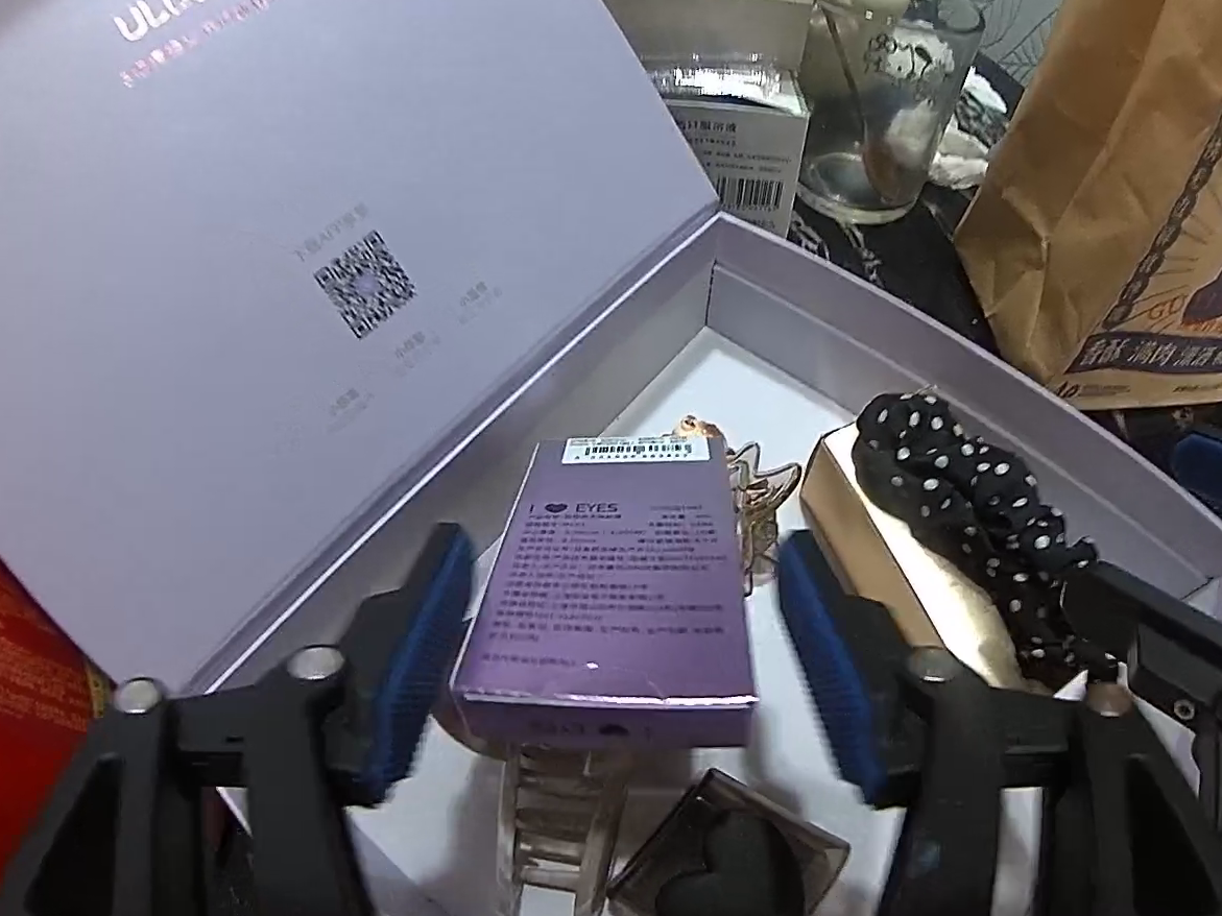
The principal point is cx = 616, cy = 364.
- Give the position of the polka-dot scrunchie in the camera frame (x right, y down, z forward), in m.
= (0.087, 0.031, 0.142)
